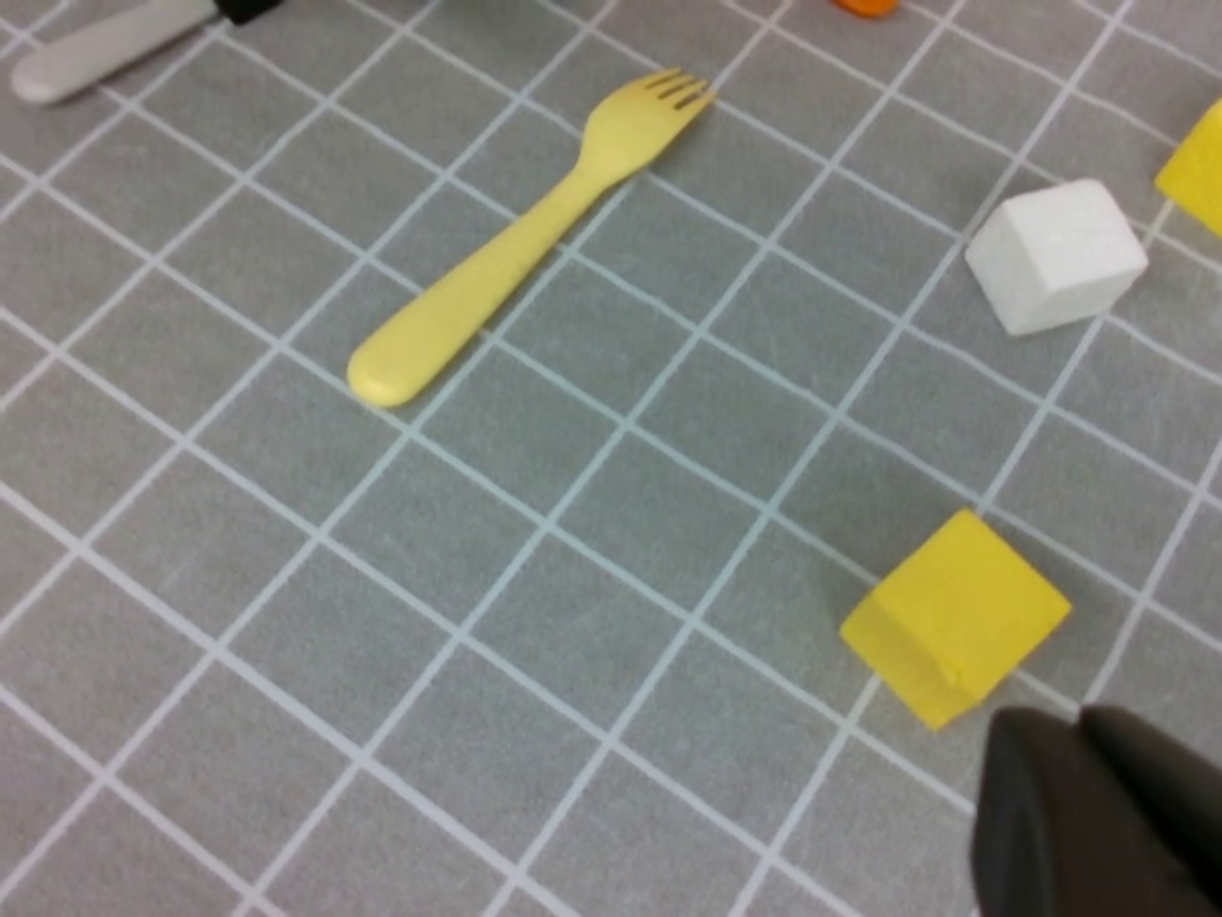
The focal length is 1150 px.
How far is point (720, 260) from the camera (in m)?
0.394
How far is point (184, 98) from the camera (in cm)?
40.9
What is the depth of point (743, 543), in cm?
35.0
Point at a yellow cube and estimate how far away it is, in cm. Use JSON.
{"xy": [957, 616], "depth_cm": 30.2}
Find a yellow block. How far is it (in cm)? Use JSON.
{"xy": [1190, 180], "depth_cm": 40.7}
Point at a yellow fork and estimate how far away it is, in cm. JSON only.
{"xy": [642, 115], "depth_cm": 40.0}
